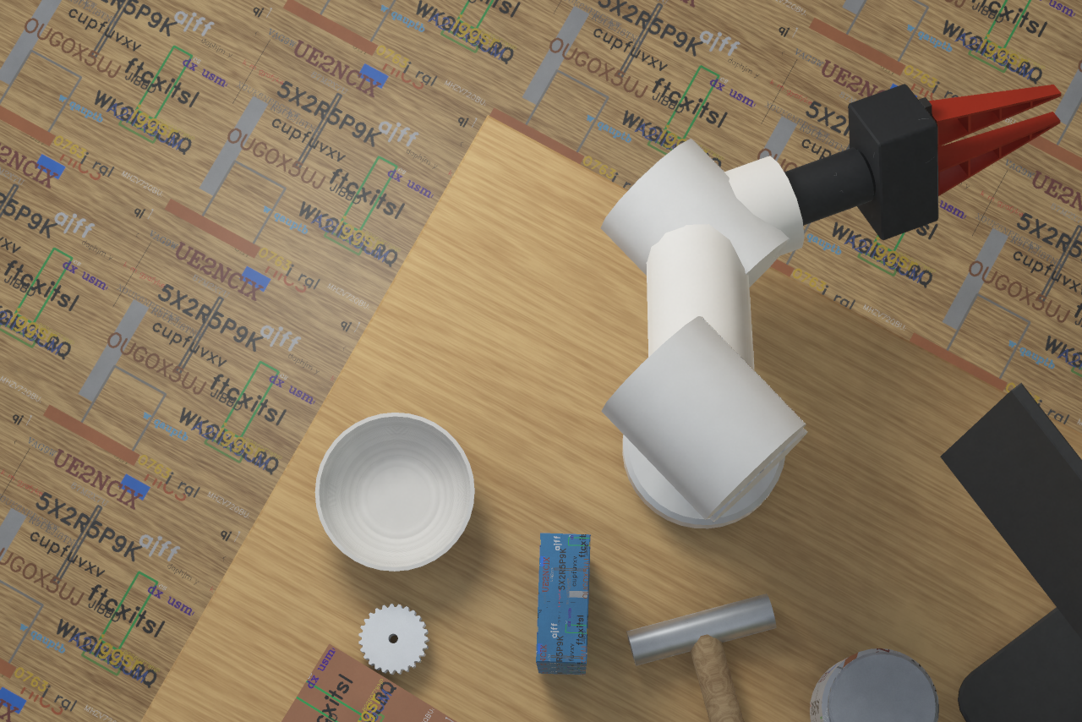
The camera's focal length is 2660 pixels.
### At what distance from the camera does the bowl at (x=395, y=491) appear? No need to be exact.
~2.0 m

### the depth at the gear at (x=383, y=633)? No need to be exact.
~2.0 m

### Compute the depth of the box at (x=563, y=604) in camera coordinates. No need to be exact.
~1.9 m

### Please tell me the depth of the point at (x=631, y=445) as seen from the camera. No need to be exact.
~2.0 m

### need distance the gear at (x=383, y=633) to the box at (x=563, y=604)
No need to be exact.
~0.2 m

### If I'm looking through this camera, how far away is the point at (x=780, y=268)? No need to be exact.
~2.7 m

